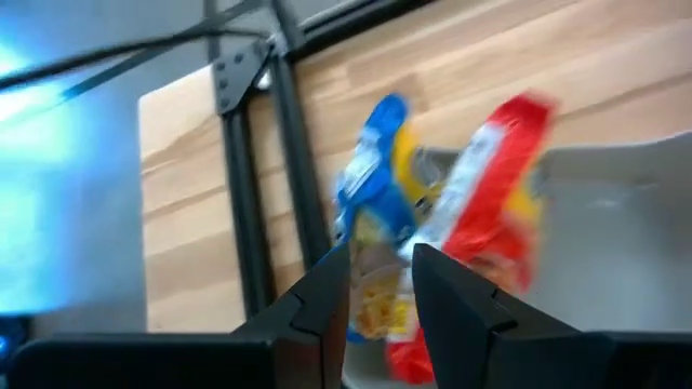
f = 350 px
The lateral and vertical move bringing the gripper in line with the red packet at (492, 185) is 4.4 centimetres to the right and 1.5 centimetres up.
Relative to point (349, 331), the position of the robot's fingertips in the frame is higher.
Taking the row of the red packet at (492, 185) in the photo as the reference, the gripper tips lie below it.
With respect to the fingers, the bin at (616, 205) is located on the right.
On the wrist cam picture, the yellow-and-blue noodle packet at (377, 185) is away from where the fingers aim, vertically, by 0.6 centimetres up.
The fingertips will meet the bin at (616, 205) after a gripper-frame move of 15.9 centimetres to the right, 2.4 centimetres down and 10.9 centimetres forward.
